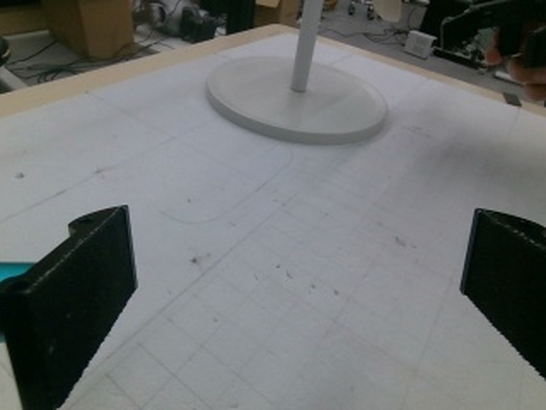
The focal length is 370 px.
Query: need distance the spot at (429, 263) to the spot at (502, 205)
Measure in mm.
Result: 125 mm
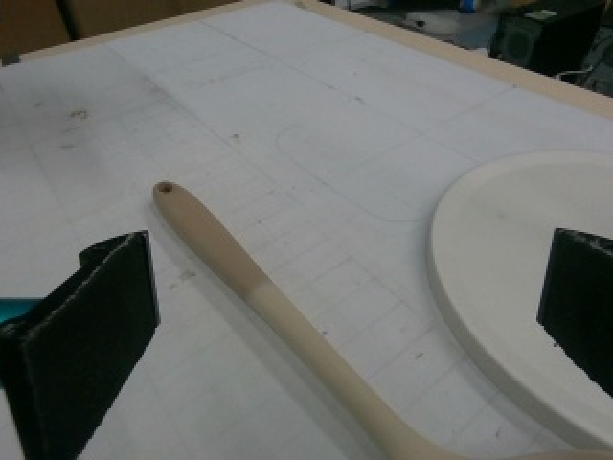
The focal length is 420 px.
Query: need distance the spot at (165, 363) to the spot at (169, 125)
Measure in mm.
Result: 228 mm
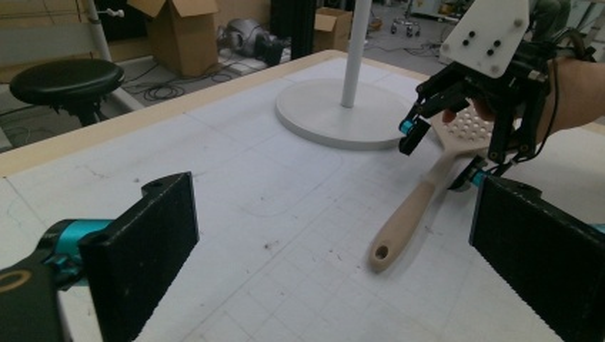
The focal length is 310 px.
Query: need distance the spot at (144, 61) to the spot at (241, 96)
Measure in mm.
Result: 2269 mm
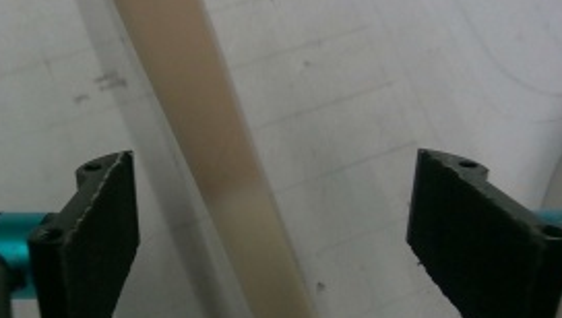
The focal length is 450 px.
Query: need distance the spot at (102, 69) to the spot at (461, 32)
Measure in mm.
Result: 112 mm
